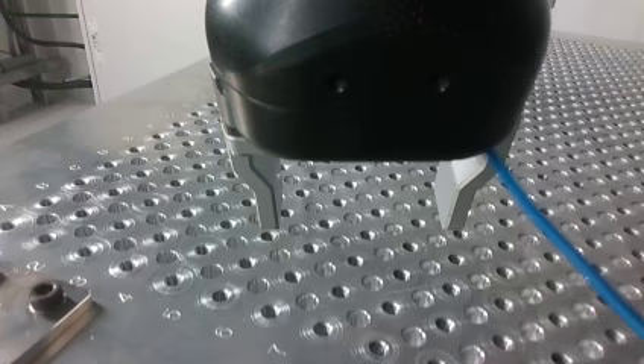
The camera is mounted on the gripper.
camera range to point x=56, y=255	18.1 centimeters.
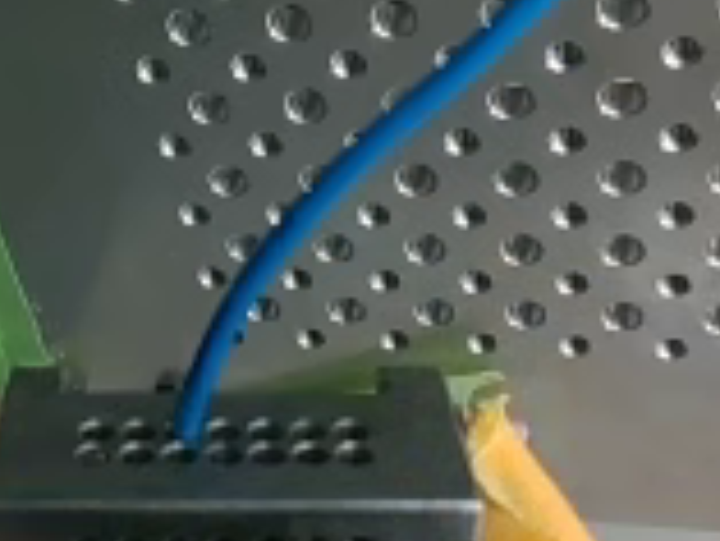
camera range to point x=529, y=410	33.8 centimeters.
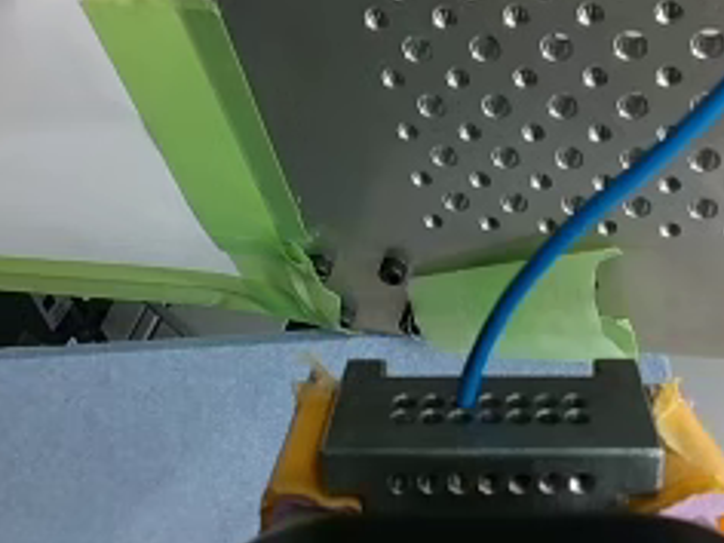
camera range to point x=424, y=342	37.0 centimeters.
